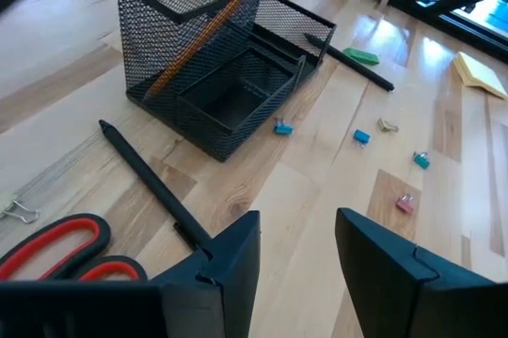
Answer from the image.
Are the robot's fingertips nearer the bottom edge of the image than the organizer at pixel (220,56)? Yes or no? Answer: Yes.
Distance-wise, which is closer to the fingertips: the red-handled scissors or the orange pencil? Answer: Closer one's the red-handled scissors.
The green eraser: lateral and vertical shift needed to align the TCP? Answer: Move the gripper 11.1 centimeters right and 6.2 centimeters up.
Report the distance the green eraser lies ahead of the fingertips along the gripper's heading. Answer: Still 34.3 centimeters.
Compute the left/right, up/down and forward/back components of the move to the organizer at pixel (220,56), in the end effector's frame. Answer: In the end effector's own frame, reaching the organizer at pixel (220,56) takes a move of 5.5 centimeters left, 5.9 centimeters up and 18.2 centimeters forward.
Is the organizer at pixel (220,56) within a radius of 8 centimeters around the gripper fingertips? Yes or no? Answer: no
